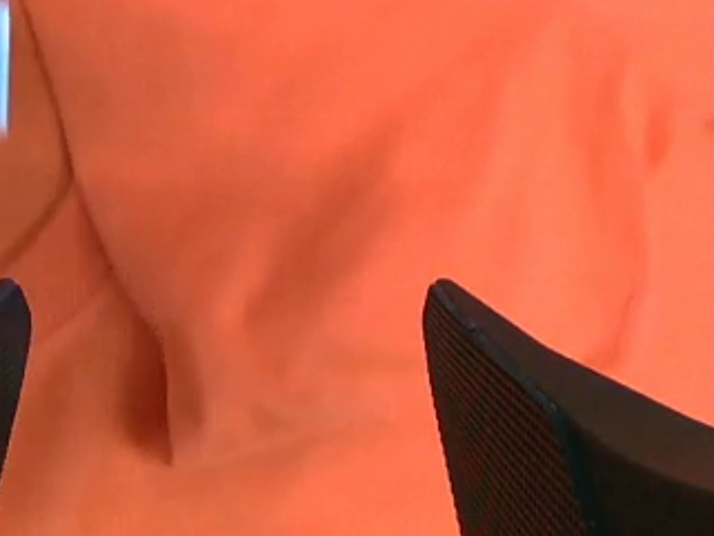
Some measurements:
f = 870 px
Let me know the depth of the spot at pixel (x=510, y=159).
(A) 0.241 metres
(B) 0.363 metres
A

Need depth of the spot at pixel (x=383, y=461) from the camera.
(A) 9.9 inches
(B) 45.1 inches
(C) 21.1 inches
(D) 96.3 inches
A

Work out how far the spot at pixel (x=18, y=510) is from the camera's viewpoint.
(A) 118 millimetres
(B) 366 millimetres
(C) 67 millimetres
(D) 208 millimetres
D

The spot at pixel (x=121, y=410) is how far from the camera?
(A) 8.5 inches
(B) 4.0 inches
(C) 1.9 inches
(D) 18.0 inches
A

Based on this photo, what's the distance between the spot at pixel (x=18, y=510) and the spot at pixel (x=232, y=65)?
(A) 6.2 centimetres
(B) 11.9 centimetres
B

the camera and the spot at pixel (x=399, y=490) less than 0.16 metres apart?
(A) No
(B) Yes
A

